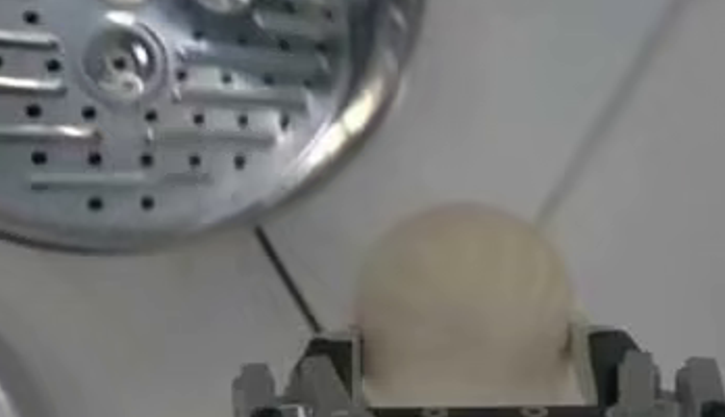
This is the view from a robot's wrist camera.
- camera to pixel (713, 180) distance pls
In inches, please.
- 30.3 in.
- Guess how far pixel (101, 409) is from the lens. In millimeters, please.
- About 480 mm.
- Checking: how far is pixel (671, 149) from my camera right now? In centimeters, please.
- 74.9 cm from the camera.
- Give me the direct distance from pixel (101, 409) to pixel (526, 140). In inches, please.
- They're about 16.9 in apart.
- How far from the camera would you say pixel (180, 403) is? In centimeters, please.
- It's about 50.2 cm away.
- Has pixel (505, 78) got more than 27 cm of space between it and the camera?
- yes
